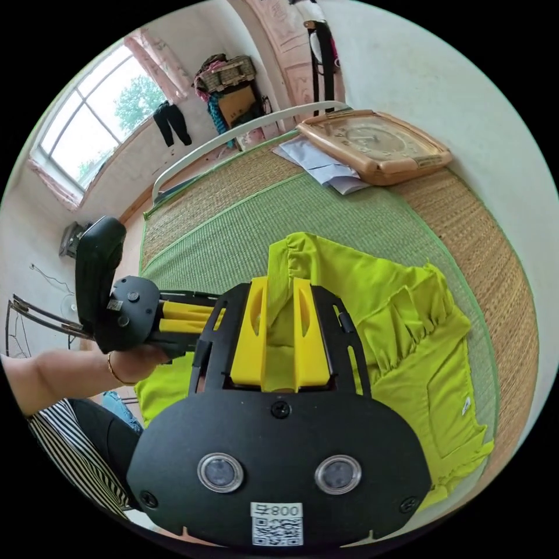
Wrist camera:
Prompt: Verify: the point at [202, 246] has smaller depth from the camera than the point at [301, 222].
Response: No.

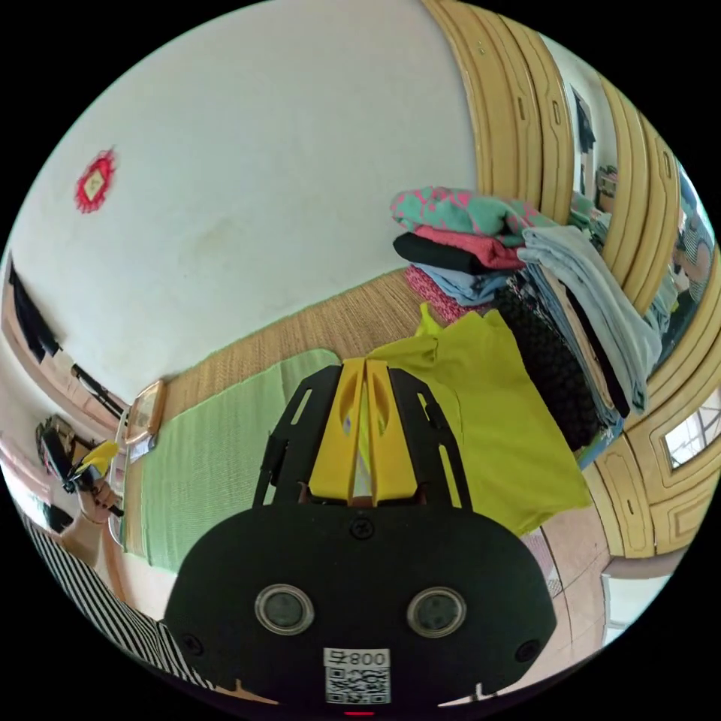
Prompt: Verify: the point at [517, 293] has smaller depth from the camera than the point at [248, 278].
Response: Yes.

